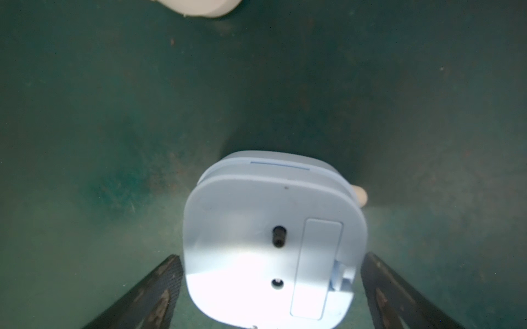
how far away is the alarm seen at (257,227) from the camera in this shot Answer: 8.8 centimetres
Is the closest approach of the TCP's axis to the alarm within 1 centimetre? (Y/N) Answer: N
